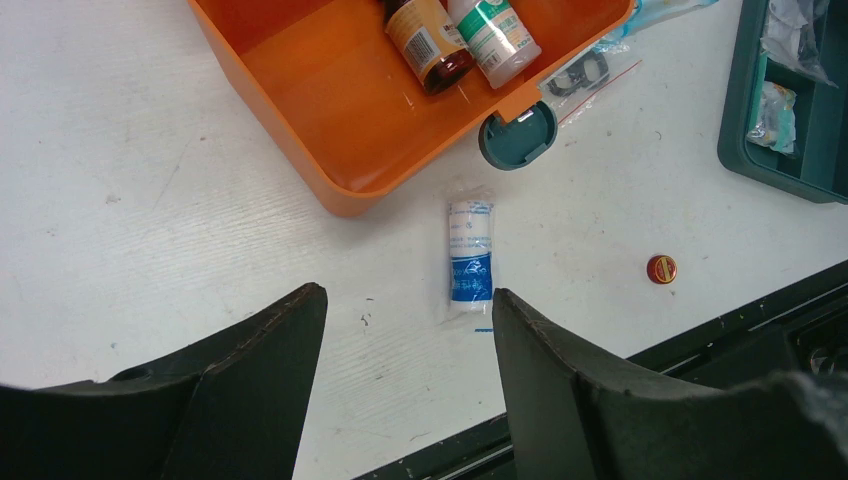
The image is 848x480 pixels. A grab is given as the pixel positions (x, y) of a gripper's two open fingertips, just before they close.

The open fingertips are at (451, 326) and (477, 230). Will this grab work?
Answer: No

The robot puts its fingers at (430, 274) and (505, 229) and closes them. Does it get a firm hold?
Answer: Yes

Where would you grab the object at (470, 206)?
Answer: [[434, 256], [494, 256]]

